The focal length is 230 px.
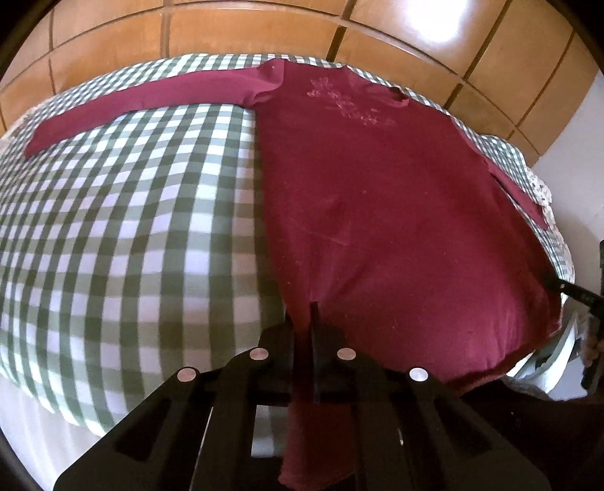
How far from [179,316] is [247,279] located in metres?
0.046

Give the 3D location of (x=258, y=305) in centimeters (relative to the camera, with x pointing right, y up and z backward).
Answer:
(-2.3, -3.0, -12.8)

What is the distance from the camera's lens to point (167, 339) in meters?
0.105

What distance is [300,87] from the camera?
0.269 metres

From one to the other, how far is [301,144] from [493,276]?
0.778 feet

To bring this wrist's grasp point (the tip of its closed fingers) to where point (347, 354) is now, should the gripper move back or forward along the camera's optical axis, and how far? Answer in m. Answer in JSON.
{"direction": "back", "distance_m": 0.050}

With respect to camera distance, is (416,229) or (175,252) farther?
(416,229)

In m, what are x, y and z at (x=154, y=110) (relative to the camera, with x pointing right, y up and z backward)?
(-0.179, 0.174, -0.204)

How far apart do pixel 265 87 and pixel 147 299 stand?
29.3 cm

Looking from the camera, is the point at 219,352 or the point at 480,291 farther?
the point at 480,291

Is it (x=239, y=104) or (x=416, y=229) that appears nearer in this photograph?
(x=416, y=229)

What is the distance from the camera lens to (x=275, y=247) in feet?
0.466

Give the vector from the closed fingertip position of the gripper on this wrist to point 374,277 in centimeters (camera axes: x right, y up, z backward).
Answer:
(5.1, 1.8, -2.2)

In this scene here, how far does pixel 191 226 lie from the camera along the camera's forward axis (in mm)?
142

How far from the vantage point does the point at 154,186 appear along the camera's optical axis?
0.497ft

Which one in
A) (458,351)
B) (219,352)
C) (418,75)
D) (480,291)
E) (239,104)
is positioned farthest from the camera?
(418,75)

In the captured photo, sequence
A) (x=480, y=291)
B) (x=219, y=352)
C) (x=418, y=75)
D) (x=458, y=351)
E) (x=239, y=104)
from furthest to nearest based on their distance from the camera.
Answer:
(x=418, y=75), (x=239, y=104), (x=480, y=291), (x=458, y=351), (x=219, y=352)

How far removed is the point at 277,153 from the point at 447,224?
0.176m

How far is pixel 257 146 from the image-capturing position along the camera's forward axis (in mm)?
202

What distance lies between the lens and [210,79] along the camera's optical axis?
226 mm

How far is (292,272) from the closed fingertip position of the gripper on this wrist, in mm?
24

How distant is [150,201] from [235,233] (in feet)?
0.241

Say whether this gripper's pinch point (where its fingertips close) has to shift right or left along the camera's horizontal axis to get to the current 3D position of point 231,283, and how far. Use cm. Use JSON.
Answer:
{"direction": "left", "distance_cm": 3.9}

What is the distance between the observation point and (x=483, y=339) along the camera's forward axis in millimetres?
142

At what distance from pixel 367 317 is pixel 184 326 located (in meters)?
0.108

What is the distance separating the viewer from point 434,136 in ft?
0.956

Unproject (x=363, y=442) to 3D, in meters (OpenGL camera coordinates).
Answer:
(0.016, -0.049, -0.044)
